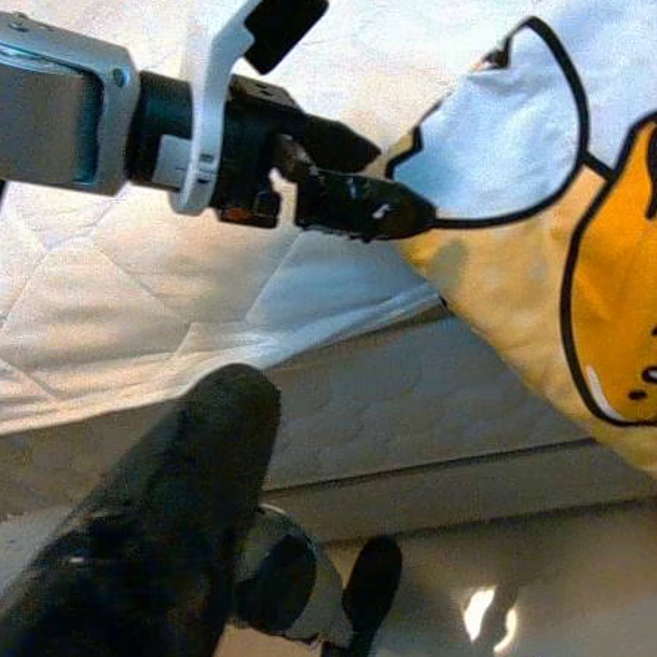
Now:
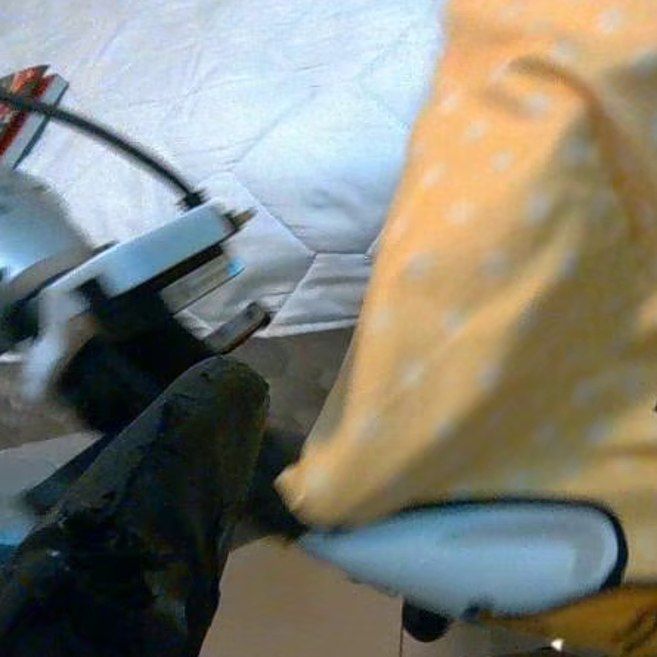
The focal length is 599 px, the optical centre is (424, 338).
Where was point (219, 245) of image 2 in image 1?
moved
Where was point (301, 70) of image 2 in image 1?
hidden
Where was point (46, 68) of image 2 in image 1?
out of view
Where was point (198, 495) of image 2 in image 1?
on the gripper
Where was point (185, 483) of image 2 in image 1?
on the gripper
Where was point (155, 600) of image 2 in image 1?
on the gripper
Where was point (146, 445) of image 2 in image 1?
on the gripper
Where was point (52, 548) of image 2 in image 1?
on the gripper
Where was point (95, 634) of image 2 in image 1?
on the gripper
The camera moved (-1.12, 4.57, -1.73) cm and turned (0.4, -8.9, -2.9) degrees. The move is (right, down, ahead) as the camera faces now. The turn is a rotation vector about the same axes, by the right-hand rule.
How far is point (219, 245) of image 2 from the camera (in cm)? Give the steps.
Same point in image 1: it moved, so can't triangulate
Estimated depth ≈ 19.9 cm
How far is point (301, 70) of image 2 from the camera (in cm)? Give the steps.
Same point in image 1: hidden, so can't triangulate
Estimated depth ≈ 44.9 cm
